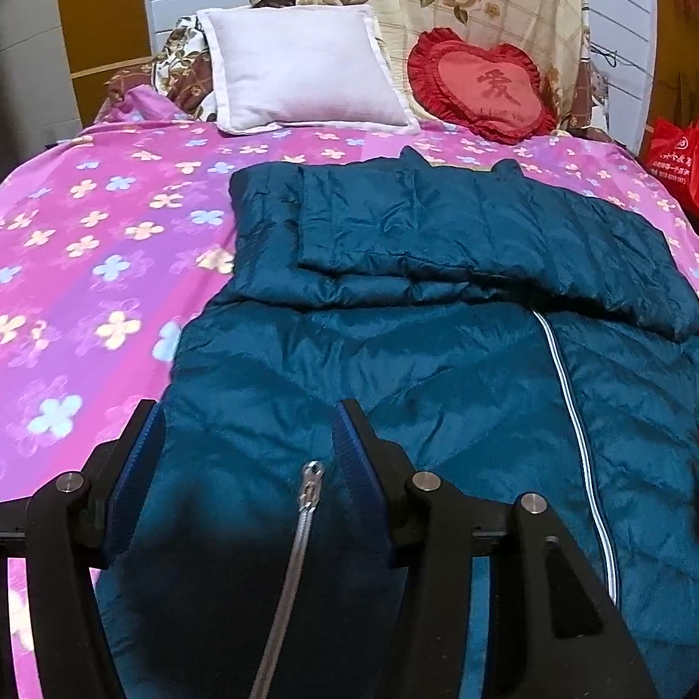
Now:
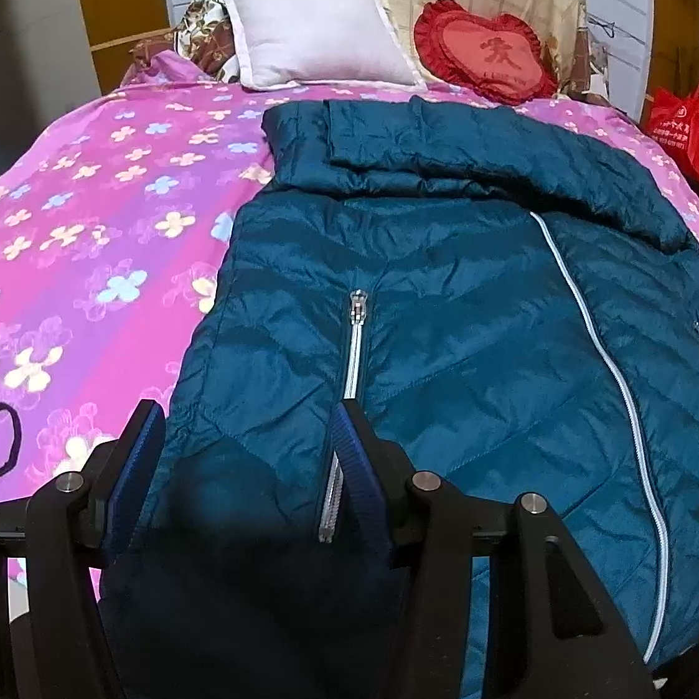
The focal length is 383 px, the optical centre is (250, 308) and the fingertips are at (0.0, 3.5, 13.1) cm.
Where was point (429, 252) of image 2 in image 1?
[409, 397]
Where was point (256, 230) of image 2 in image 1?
[200, 365]
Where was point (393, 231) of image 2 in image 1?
[367, 367]
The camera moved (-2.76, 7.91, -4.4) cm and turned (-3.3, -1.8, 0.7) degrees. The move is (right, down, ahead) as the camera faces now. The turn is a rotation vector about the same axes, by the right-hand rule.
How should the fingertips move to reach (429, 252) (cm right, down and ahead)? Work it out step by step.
Same point in image 1: (409, 397)
Lens distortion: too large to triangulate
Estimated depth ≈ 24.5 cm
Right of the camera ≈ 12.6 cm
Down from the camera ≈ -3.9 cm
From the fingertips = (right, down, depth) - fingertips = (12.6, -3.9, 24.5) - (0.0, 3.5, 13.1) = (12.6, -7.4, 11.4) cm
Is that point where the fingertips would close? no
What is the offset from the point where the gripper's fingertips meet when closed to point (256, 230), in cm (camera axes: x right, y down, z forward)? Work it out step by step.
Same point in image 1: (200, 365)
Lens distortion: small
Corrected for the turn = (200, 365) rotated by (3.3, 1.8, -0.7) degrees = (213, 343)
Disparity in y = 343 - 230 = 113 px
Pixels from centre = 343 - 308 = 35 px
Depth = (focal length × move down - pixels from centre × move ahead) / disparity = (383 × 7.91 - 35 × (-4.4)) / 113 = (3029.53 - (-154)) / 113 = 3183.53 / 113 = 28.2 cm
Right of the camera = (x - centre x) × depth / focal length = (256 - 250) × 28.2 / 383 = 0.4 cm
Down from the camera = (y - centre y) × depth / focal length = (230 - 308) × 28.2 / 383 = -5.7 cm
From the fingertips = (right, down, depth) - fingertips = (0.4, -5.7, 28.2) - (0.0, 3.5, 13.1) = (0.4, -9.2, 15.1) cm
Is that point where the fingertips would close? no
